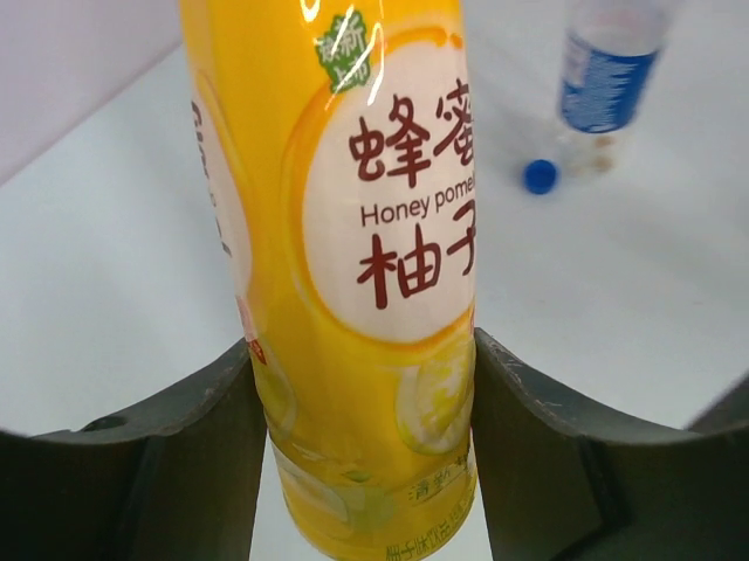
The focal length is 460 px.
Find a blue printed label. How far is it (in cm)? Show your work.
Location: (604, 84)
Edge pixels: (564, 81), (641, 95)
Apparent span = √((641 − 564)² + (95 − 81)²) = 78 px
Physical span ≈ 5.2 cm
Depth = focal length × physical span / apparent span = 460 × 5.2 / 78 = 30.7 cm
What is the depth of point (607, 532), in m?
0.062
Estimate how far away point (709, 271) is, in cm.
35.6
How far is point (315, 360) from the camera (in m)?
0.095
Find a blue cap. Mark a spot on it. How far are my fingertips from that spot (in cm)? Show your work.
Where the fingertips would meet: pixel (372, 338), depth ≈ 14.9 cm
Blue cap: pixel (540, 175), depth ≈ 40.7 cm
Ahead = object depth − fingertip depth = 40.7 − 14.9 = 25.8 cm
Right of the fingertips ≈ 14.6 cm
Down from the fingertips ≈ -11.5 cm
Distance = √(ahead² + right² + down²) = √(25.8² + 14.6² + (-11.5)²) = 31.8 cm
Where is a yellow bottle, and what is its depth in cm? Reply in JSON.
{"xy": [331, 104], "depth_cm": 7.6}
